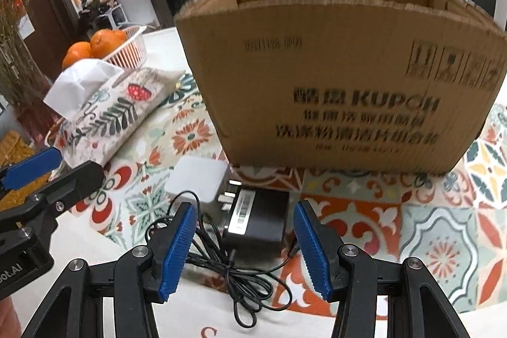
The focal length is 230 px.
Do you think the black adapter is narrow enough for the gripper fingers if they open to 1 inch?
no
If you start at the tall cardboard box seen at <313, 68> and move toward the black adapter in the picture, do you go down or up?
down
